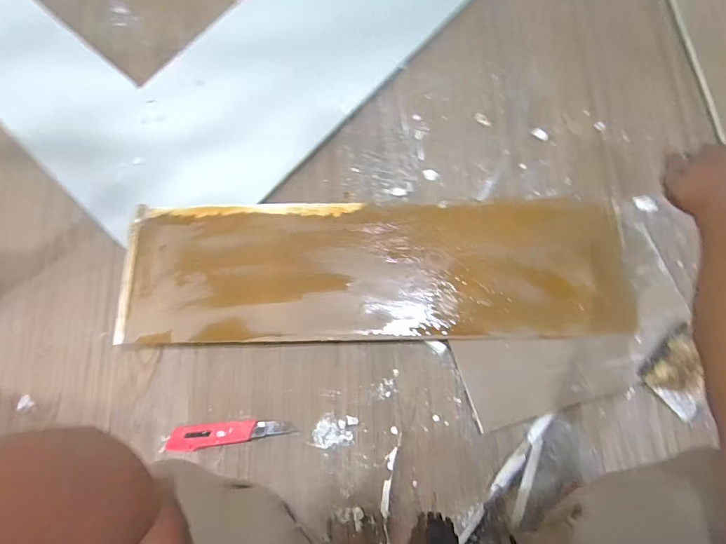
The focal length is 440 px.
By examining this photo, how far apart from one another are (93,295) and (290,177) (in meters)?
0.368

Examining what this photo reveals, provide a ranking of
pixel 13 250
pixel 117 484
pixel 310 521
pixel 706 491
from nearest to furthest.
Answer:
pixel 117 484, pixel 706 491, pixel 310 521, pixel 13 250

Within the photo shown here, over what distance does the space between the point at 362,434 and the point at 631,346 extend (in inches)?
16.24

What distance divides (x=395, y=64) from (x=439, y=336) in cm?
47.6

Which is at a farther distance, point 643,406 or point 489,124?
point 489,124

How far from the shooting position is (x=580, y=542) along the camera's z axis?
314 millimetres

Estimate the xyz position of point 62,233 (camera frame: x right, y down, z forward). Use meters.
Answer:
(-0.505, -0.065, 0.738)

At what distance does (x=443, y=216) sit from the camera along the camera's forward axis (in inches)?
27.17

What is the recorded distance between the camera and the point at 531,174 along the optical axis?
73.0 cm

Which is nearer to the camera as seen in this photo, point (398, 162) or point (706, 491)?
point (706, 491)

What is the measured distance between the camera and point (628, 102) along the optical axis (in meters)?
0.768

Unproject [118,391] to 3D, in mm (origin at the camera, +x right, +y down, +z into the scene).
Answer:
(-371, 182, 668)

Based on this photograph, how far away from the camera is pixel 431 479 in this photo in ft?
2.056

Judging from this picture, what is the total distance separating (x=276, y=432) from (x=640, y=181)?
696 millimetres

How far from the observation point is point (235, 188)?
2.397ft

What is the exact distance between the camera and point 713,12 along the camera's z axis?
0.800 meters

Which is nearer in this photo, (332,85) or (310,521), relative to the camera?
(310,521)

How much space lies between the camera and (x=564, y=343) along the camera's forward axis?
25.29 inches

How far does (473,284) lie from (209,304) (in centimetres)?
40.3

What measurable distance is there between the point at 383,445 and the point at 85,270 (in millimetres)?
551

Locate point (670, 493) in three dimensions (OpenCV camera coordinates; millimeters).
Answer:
(201, 145, 286)

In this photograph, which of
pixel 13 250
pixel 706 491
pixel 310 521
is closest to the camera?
pixel 706 491

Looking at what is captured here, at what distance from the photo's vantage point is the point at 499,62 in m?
0.788
